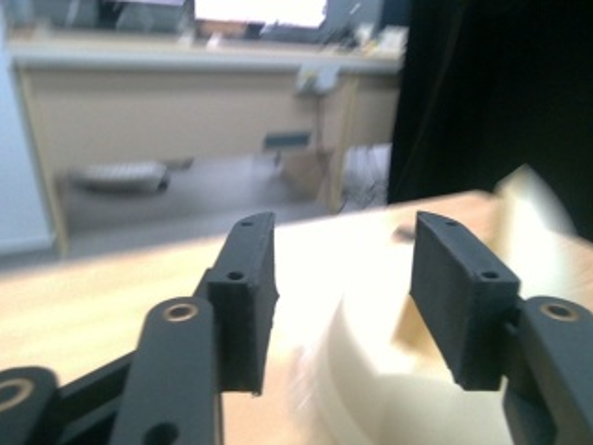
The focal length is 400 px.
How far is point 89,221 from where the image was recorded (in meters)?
1.66

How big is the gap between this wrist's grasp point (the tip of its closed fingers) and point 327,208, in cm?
181.9

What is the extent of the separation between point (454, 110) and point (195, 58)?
3.192ft

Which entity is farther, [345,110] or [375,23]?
[375,23]

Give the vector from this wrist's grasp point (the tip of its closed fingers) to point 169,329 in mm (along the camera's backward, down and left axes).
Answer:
(49, 9, 32)

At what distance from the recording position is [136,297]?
1.378 ft

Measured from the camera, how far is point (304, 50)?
160.0cm

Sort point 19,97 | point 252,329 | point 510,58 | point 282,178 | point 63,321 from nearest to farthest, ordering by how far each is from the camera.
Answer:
point 252,329, point 63,321, point 19,97, point 510,58, point 282,178

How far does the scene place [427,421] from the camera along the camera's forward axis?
0.13 meters

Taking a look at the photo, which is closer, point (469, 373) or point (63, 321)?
point (469, 373)

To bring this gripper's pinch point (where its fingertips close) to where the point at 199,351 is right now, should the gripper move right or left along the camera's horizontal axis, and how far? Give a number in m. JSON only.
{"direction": "left", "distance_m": 0.026}

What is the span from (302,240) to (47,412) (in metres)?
0.50

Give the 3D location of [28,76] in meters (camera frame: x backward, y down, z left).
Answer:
(-1.182, -0.425, 0.782)

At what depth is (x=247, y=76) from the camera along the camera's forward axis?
4.802ft

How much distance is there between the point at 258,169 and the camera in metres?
2.32

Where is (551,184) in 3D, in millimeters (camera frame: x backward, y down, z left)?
(-1346, -130, -869)

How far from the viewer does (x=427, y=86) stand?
1.48 meters

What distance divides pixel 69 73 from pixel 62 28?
0.32 metres

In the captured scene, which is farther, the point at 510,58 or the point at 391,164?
the point at 391,164

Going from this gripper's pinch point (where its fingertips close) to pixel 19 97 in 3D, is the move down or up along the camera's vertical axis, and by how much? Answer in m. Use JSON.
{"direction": "up", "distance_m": 0.374}

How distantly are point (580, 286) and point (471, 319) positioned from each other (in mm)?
541

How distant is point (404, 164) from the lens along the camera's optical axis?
1.64 metres

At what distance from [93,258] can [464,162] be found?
58.33 inches

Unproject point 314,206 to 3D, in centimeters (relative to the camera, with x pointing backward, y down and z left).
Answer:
(-196.1, -7.7, -8.7)

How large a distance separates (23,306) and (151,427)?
43.3cm

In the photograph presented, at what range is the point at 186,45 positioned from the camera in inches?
55.11

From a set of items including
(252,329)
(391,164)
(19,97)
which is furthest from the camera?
(391,164)
